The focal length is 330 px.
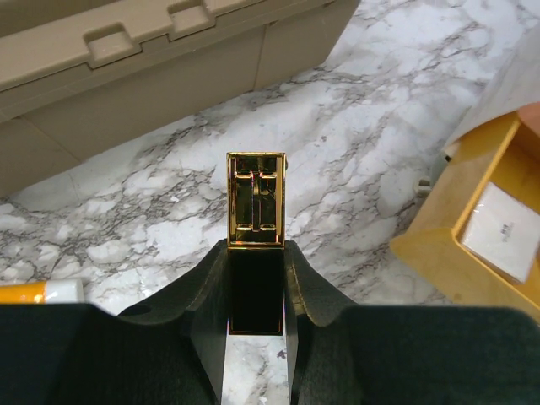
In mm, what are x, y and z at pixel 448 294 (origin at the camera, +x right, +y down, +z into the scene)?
(141, 71, 264)

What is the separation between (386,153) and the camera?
15.87 inches

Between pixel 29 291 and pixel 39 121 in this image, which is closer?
pixel 39 121

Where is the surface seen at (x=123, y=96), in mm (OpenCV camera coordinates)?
(-119, -87, 261)

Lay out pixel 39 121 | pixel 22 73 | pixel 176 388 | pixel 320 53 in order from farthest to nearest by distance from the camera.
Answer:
pixel 320 53
pixel 39 121
pixel 22 73
pixel 176 388

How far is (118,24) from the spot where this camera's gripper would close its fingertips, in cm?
14.8

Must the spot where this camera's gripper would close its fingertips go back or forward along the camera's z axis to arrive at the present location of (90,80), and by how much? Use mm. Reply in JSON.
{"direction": "forward", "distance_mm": 49}

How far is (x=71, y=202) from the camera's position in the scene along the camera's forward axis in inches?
13.22

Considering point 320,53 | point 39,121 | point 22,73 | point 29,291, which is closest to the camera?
point 22,73

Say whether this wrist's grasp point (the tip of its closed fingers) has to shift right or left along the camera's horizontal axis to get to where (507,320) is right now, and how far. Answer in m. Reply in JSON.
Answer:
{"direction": "right", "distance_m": 0.031}

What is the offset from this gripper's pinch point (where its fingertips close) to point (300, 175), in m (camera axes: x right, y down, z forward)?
(0.039, -0.055, 0.231)

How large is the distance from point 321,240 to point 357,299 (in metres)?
0.076

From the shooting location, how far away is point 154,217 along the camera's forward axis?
34.6 cm

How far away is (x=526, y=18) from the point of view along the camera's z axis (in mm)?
484

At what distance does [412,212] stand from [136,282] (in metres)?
0.317

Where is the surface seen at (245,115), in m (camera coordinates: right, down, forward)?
(-0.032, -0.106, 0.385)

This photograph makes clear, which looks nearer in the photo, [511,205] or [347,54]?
[511,205]

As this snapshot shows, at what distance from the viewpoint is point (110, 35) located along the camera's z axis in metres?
0.185

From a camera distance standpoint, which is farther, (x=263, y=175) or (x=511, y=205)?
(x=511, y=205)

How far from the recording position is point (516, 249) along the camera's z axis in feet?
0.779

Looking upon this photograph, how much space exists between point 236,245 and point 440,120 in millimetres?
396

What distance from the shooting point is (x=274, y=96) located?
39.5cm

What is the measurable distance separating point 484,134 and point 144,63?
25.6cm

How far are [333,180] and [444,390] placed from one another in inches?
14.32

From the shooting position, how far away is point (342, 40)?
0.427m

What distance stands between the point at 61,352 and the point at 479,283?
0.809 feet

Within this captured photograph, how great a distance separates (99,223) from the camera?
33.7 cm
